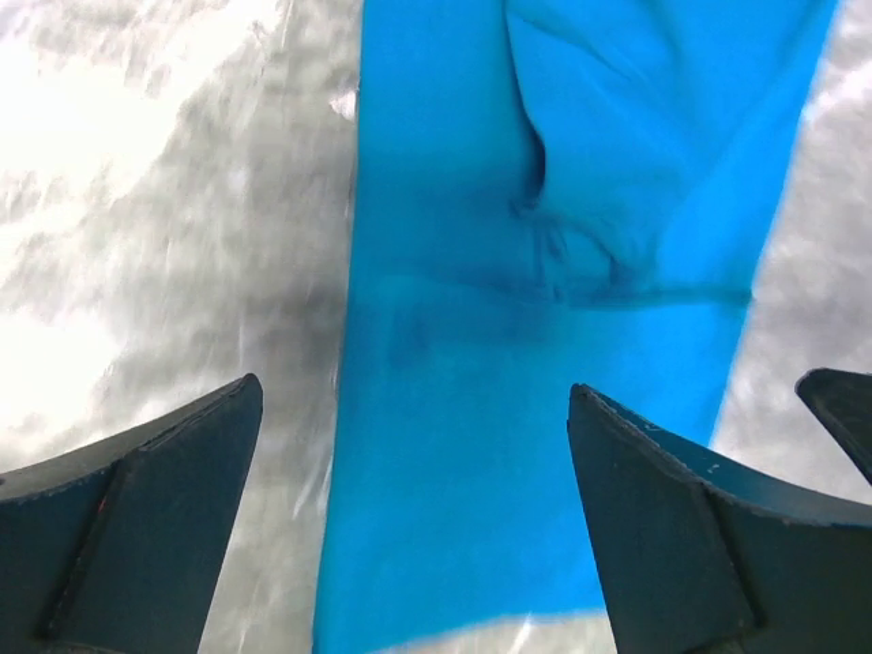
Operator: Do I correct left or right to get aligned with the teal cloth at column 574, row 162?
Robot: right
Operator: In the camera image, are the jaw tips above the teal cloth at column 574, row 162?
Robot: no
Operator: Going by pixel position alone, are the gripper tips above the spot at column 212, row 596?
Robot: yes
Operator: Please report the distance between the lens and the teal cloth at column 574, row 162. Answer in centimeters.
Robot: 21 cm
